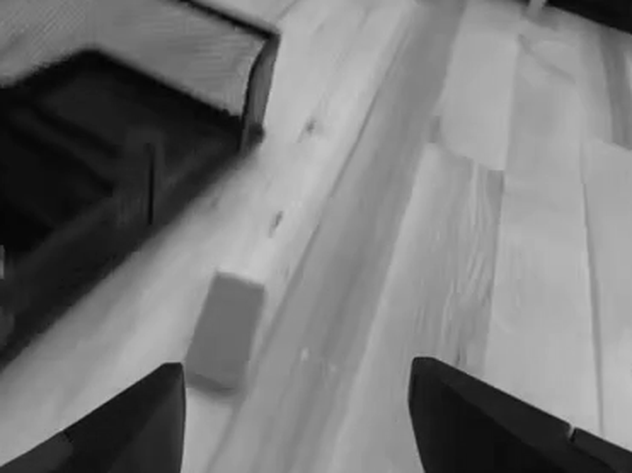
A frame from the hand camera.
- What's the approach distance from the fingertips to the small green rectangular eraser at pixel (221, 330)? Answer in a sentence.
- Only counting the approach direction, the small green rectangular eraser at pixel (221, 330) is forward of the fingertip plane by 7.3 cm.
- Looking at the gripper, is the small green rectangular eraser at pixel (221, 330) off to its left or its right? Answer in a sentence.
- Relative to the end effector, the small green rectangular eraser at pixel (221, 330) falls on the left.
